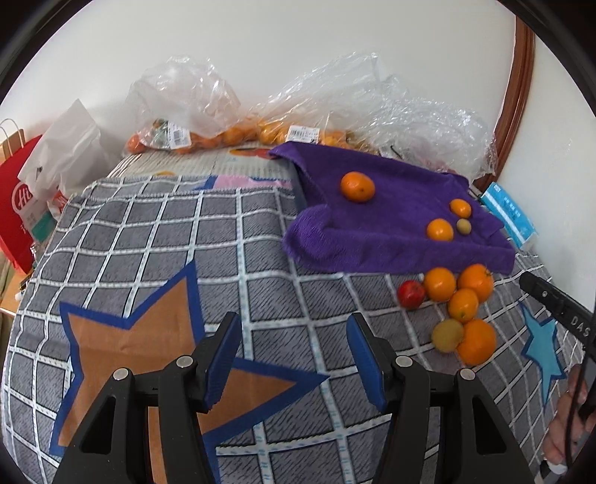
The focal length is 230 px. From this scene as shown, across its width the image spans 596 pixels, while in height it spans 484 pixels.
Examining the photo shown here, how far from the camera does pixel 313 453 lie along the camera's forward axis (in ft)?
0.28

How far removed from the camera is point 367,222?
0.24 meters

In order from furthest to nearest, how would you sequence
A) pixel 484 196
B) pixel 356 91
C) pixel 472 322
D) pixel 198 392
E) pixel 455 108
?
pixel 484 196 > pixel 356 91 > pixel 455 108 > pixel 472 322 > pixel 198 392

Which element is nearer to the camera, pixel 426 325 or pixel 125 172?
pixel 426 325

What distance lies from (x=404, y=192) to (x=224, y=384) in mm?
345

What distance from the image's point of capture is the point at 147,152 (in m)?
0.30

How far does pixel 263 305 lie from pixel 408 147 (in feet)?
1.28

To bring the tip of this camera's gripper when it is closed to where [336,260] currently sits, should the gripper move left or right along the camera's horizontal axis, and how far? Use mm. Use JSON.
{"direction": "right", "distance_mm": 33}

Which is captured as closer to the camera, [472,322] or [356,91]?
[472,322]

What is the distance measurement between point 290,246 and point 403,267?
0.337ft

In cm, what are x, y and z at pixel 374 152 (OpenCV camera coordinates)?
(14.3, -18.8, 35.6)

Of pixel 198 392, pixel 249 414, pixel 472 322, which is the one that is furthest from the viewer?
pixel 472 322

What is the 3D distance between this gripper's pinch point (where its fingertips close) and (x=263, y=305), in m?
0.03

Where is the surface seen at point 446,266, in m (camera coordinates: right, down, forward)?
(0.156, 0.008, 0.197)

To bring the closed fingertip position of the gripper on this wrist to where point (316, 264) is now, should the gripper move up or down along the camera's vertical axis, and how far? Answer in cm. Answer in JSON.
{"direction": "up", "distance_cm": 3.1}

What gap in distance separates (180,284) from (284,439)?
12.2 centimetres

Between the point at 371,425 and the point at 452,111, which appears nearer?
the point at 371,425

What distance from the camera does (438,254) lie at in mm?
186

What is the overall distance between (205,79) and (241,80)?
0.20 metres

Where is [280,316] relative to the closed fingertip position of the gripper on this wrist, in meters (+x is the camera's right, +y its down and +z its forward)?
(-0.008, 0.003, 0.014)

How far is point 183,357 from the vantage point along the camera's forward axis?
0.236ft

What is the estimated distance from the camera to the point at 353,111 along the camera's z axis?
1.173ft

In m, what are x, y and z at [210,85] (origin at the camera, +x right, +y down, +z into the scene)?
(-0.099, -0.206, 0.200)

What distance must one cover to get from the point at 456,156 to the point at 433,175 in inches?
3.84

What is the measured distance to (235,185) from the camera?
0.25 meters

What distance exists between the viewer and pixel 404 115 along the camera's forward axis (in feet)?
1.07

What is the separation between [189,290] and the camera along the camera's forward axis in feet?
0.48
